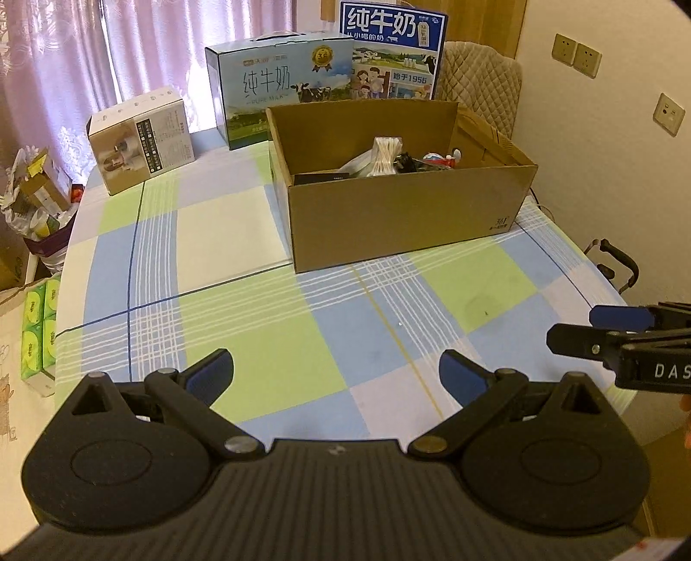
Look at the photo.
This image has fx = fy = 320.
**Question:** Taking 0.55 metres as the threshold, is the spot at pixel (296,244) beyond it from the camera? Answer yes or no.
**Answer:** No

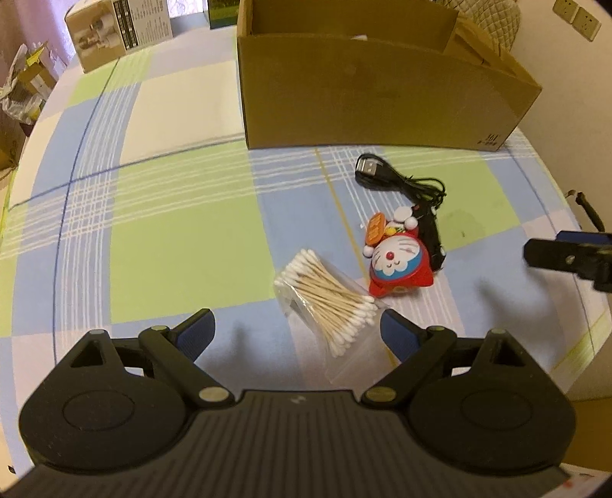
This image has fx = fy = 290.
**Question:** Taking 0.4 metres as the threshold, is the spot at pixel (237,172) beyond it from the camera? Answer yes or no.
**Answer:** No

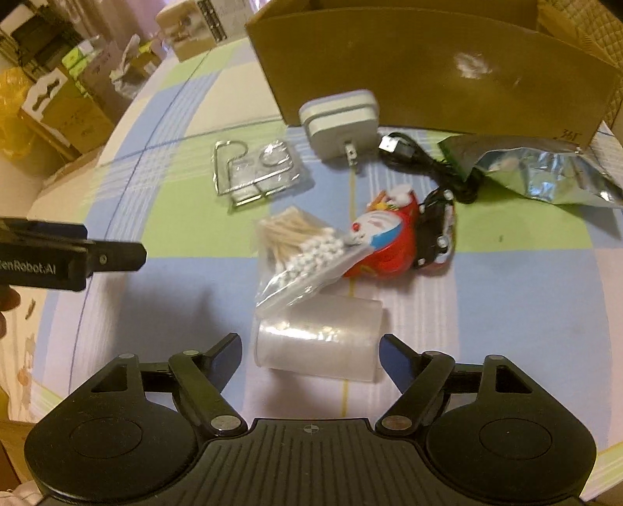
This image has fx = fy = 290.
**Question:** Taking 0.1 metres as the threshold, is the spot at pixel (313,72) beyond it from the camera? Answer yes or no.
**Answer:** Yes

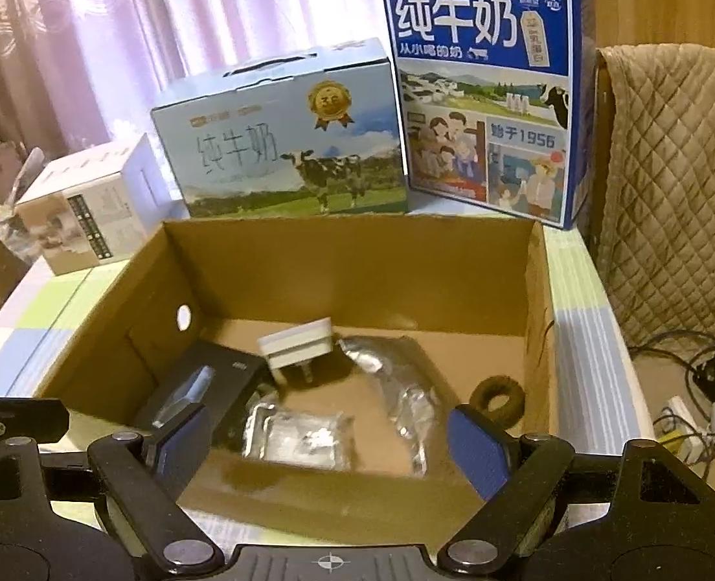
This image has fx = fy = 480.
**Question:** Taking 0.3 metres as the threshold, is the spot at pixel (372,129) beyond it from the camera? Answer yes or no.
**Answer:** Yes

